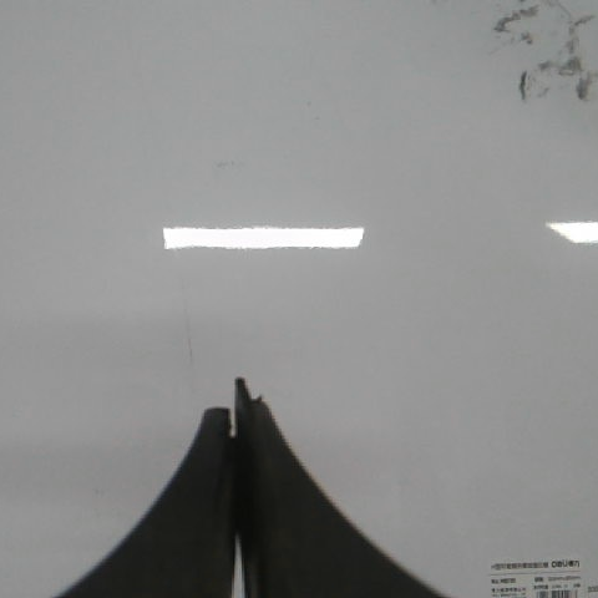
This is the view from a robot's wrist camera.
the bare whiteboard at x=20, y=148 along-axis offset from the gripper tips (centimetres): 22.4
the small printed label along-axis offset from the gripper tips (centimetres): 17.2
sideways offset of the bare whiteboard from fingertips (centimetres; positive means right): -11.1
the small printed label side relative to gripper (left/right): right
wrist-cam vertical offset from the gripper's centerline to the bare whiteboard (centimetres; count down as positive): -2.5
